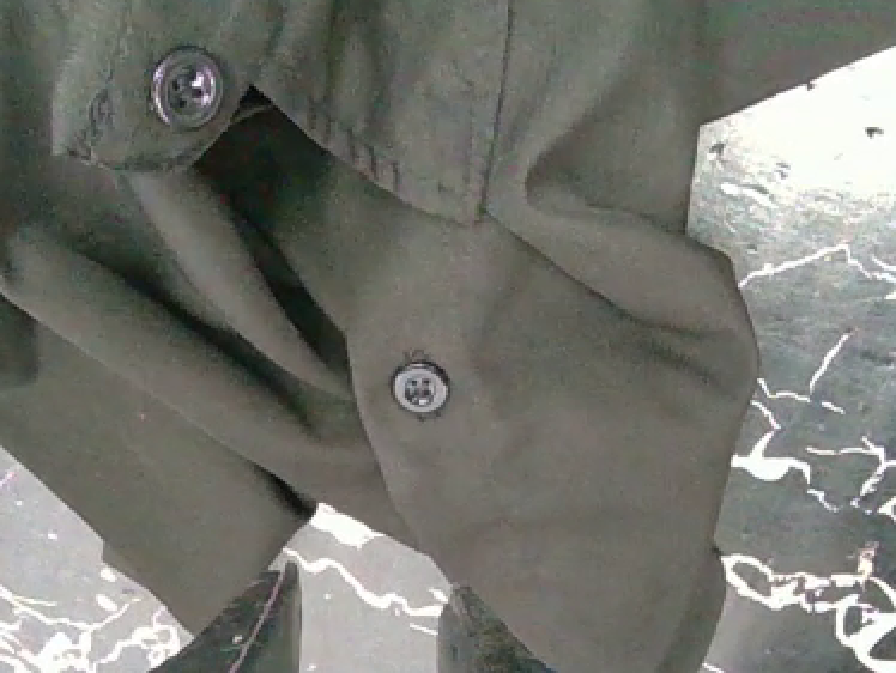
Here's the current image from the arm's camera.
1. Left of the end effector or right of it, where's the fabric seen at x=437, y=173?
right
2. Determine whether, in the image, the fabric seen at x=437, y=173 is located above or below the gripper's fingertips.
above
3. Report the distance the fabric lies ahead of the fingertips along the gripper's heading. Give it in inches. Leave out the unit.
3.4
